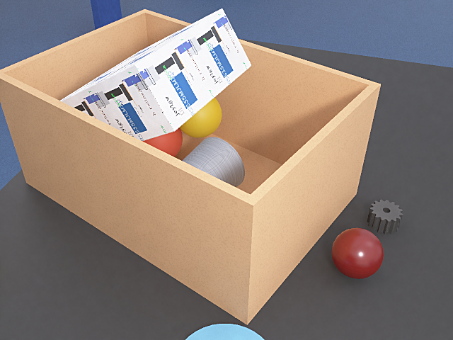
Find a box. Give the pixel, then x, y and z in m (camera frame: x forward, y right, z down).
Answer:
[165,80], at (0.516, -0.063, -0.093)

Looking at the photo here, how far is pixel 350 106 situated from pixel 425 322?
242 millimetres

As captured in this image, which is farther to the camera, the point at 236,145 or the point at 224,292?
the point at 236,145

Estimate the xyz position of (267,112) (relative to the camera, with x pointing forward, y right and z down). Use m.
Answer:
(0.694, 0.058, -0.080)

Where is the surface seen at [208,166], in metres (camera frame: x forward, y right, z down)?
(0.614, -0.022, -0.004)

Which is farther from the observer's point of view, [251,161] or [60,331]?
[251,161]

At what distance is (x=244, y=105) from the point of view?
28.15 inches

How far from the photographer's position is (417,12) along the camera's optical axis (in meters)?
3.14

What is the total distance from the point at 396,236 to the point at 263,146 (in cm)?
22.6

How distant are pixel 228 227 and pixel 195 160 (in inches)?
7.19

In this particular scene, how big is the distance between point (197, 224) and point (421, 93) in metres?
0.60

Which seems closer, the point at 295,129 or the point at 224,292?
the point at 224,292

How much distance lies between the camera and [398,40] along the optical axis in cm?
281.5

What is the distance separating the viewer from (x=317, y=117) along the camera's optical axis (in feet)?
2.12

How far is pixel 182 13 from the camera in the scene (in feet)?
10.21

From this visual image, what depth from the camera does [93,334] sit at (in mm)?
512

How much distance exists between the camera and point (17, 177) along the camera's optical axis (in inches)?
27.88

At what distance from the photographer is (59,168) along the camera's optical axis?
0.61 metres
